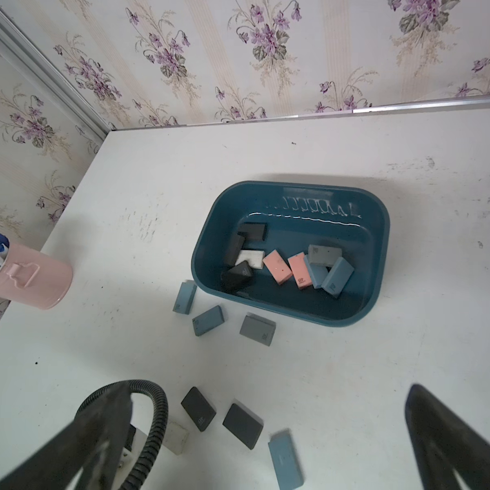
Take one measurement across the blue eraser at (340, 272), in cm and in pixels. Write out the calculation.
Real span ≈ 4.4 cm
Opposite edges: (328, 292), (347, 261)
Span in the image = √((347 - 328)² + (292 - 261)²) = 36 px
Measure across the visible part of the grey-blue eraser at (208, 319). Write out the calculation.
Real span ≈ 4.7 cm
Opposite edges: (193, 328), (222, 313)
Span in the image = √((222 - 193)² + (328 - 313)²) = 33 px
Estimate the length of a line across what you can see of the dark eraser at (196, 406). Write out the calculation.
Real span ≈ 4.5 cm
Opposite edges: (187, 394), (209, 423)
Span in the image = √((209 - 187)² + (423 - 394)²) = 36 px
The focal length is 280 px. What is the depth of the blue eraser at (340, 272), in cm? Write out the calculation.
Depth = focal length × real span / span in the image = 280 × 4.4 / 36 = 34.2 cm
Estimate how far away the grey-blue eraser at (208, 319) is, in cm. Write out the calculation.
Depth = focal length × real span / span in the image = 280 × 4.7 / 33 = 39.9 cm
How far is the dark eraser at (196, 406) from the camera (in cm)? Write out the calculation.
Depth = focal length × real span / span in the image = 280 × 4.5 / 36 = 35.0 cm
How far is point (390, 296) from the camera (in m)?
0.34
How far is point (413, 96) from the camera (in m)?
0.47
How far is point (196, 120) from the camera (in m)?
0.65
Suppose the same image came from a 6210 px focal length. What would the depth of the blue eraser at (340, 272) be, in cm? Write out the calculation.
Depth = focal length × real span / span in the image = 6210 × 4.4 / 36 = 759.0 cm
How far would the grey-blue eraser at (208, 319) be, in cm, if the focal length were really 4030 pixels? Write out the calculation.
Depth = focal length × real span / span in the image = 4030 × 4.7 / 33 = 574.0 cm
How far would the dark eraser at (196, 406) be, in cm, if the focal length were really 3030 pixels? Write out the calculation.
Depth = focal length × real span / span in the image = 3030 × 4.5 / 36 = 378.8 cm
